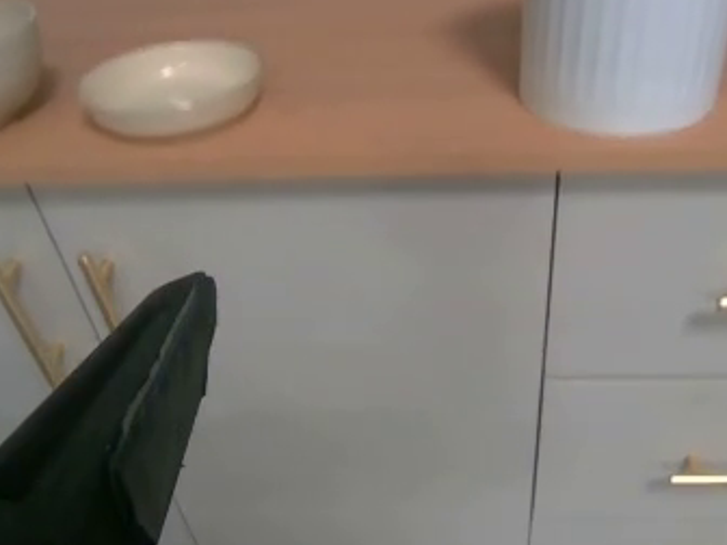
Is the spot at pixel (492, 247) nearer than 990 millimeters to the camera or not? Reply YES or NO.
YES

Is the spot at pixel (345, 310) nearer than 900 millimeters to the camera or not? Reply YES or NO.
YES

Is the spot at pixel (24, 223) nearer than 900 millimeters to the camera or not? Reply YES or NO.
YES

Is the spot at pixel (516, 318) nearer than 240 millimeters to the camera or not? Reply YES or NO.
NO

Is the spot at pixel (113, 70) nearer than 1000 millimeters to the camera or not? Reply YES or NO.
YES

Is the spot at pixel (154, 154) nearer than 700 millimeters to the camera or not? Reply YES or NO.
YES

